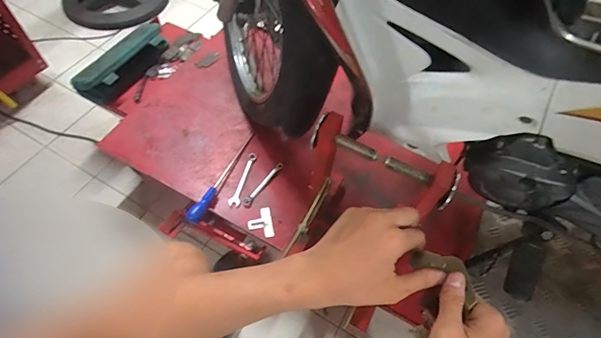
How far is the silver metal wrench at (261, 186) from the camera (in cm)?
87.2
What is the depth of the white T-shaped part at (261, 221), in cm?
82.1
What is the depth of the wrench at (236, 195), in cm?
87.6
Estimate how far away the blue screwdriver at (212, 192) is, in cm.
85.9
